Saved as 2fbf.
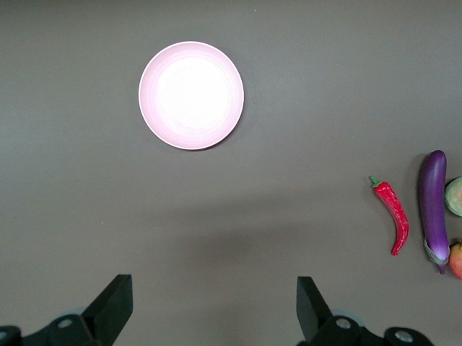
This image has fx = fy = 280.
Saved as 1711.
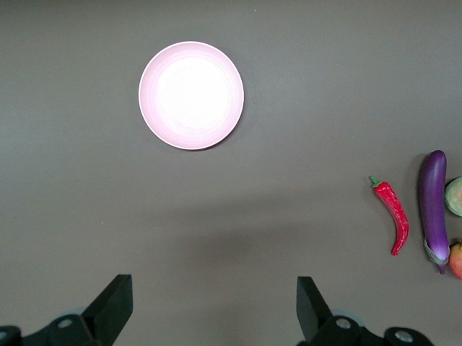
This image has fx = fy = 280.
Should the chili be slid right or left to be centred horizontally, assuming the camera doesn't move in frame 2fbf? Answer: left
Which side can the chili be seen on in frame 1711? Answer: right
